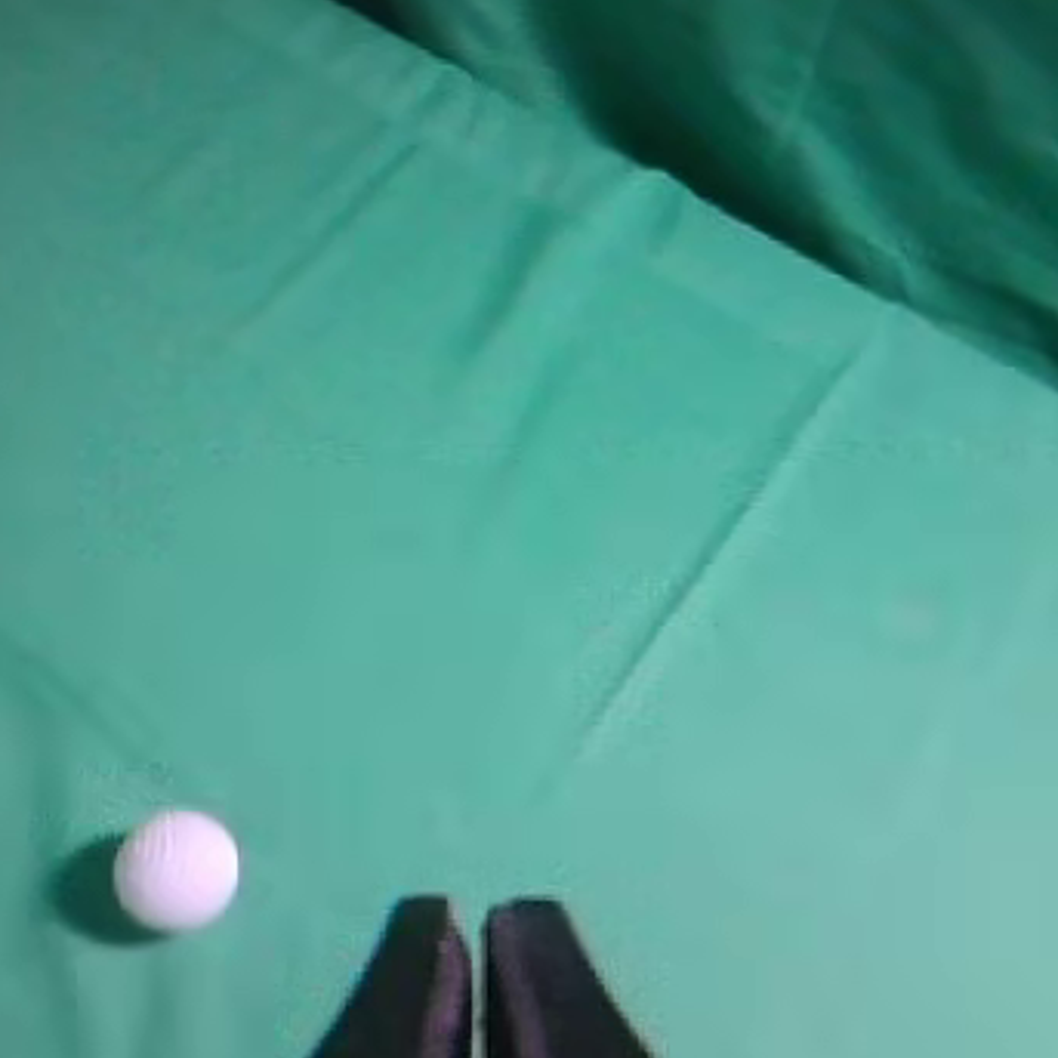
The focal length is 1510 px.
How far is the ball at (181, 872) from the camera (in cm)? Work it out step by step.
True size ≈ 4.0 cm
Edges: (115, 872), (239, 872)
Size in the image = 239 - 115 = 124 px
Distance = focal length × true size / size in the image = 1510 × 4.0 / 124 = 48.7 cm
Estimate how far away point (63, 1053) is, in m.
0.501
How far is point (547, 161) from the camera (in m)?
0.720
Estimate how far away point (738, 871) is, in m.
0.549
